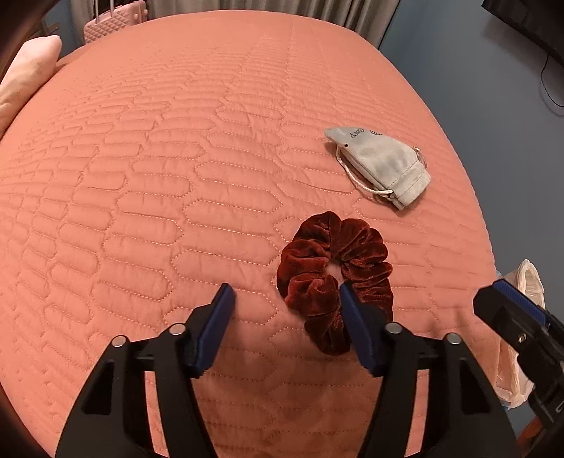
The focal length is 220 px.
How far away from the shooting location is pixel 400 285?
14.1 centimetres

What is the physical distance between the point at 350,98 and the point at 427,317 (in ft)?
0.885

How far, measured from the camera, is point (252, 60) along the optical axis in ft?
0.862

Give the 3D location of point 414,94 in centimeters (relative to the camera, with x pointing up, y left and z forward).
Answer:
(29.1, -27.3, 33.9)

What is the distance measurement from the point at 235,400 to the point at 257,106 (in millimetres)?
250

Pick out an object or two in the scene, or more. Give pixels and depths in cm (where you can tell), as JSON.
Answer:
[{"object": "grey drawstring pouch", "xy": [381, 166], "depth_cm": 16.9}, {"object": "salmon-pink quilted bed", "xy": [176, 176], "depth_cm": 14.8}, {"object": "dark red velvet scrunchie", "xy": [335, 275]}]

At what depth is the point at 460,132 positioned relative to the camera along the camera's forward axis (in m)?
0.674

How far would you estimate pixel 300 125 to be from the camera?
196mm

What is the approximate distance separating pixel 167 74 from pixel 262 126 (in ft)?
0.664

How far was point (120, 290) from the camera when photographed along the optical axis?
0.105 m

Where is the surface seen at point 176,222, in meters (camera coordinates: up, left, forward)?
(0.005, 0.074, 0.133)

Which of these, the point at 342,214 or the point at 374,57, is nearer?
the point at 342,214

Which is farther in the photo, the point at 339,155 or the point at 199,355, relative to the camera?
the point at 339,155

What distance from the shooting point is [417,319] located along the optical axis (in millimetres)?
130

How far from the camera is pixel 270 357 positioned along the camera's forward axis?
0.356 ft

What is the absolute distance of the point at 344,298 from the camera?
4.12 inches

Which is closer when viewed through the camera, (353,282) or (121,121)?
(353,282)

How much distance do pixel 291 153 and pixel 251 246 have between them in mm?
89
